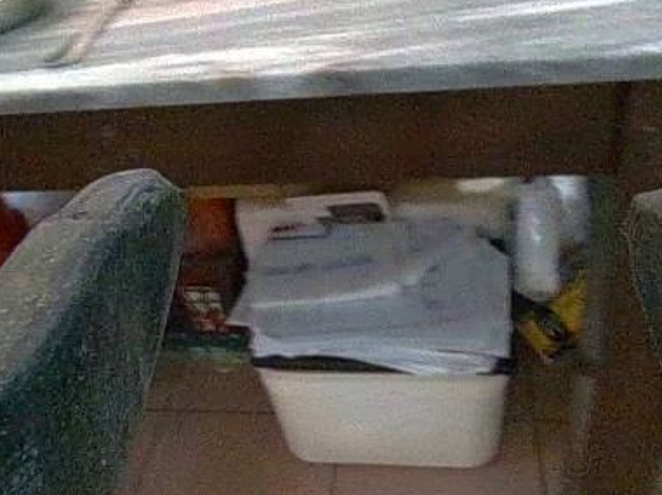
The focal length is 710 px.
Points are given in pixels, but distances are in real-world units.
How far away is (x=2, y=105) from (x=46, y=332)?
39.0cm

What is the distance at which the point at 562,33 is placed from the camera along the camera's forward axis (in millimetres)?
361

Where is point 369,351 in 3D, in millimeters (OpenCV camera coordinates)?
(45, 121, 852)

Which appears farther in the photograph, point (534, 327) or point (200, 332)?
point (200, 332)

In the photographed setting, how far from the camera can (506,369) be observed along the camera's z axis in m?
0.844

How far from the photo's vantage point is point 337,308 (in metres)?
0.884

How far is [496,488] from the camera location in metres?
0.951

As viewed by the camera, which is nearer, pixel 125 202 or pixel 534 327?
pixel 125 202

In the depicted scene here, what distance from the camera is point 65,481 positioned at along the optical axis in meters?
0.070

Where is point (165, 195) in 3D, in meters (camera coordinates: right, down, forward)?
(-0.022, -0.007, 0.093)

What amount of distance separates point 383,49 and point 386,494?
73.4cm

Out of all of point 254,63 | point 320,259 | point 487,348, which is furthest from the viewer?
point 320,259

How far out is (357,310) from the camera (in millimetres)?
882

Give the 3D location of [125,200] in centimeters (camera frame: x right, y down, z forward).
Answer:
(-2.5, -0.6, 8.5)

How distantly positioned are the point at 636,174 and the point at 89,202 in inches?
14.58

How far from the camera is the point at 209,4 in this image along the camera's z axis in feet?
1.552

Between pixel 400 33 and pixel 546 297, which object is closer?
pixel 400 33

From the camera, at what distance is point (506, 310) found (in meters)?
0.864

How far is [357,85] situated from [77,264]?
0.310 meters

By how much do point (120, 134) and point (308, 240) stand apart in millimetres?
563

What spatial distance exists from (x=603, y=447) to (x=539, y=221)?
40.1 cm

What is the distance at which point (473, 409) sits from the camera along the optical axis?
2.932 ft

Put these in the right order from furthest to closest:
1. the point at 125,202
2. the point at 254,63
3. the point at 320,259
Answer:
the point at 320,259 > the point at 254,63 > the point at 125,202
